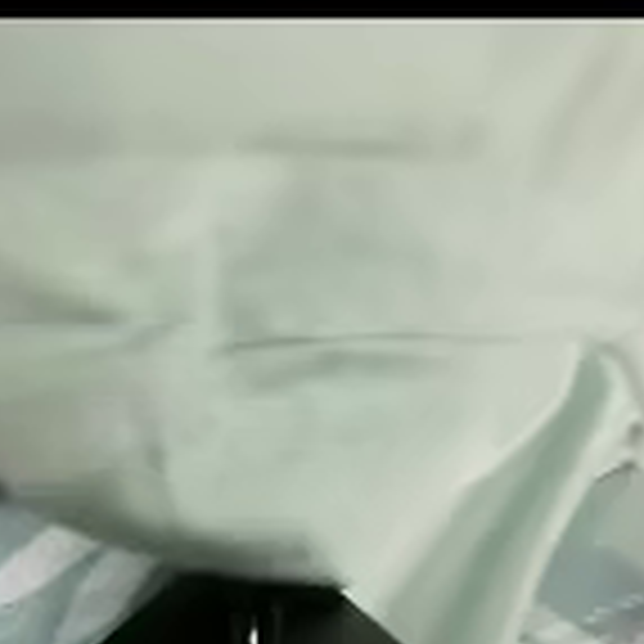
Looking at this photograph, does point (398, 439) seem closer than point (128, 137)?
No

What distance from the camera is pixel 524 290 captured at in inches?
8.59

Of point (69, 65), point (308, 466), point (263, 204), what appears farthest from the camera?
point (308, 466)

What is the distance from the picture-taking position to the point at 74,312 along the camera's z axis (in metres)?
0.138

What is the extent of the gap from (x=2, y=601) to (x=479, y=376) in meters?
0.109

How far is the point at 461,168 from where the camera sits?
180 millimetres

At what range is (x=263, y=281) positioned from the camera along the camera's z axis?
0.527ft

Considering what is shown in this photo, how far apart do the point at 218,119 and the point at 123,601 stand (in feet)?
0.287

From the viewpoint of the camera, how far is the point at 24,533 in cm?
15.4

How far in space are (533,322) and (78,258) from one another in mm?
120

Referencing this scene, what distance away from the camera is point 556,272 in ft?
0.733

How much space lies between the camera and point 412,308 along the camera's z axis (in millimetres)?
193

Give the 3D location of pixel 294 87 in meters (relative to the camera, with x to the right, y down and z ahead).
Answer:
(-0.004, -0.030, 0.144)

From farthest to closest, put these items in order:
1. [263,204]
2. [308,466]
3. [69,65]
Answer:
[308,466] > [263,204] > [69,65]

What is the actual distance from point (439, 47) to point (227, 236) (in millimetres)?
42

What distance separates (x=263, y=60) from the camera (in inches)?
5.42

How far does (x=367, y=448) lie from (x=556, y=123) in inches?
2.70

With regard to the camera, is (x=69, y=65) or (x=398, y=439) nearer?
(x=69, y=65)

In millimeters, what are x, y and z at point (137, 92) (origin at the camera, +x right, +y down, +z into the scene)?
(-21, -26, 127)

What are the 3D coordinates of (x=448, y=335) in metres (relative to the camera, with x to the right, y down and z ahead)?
(0.024, 0.003, 0.207)

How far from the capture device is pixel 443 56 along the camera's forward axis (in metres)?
0.161

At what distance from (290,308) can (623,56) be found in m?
0.077

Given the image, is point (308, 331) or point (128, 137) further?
point (308, 331)
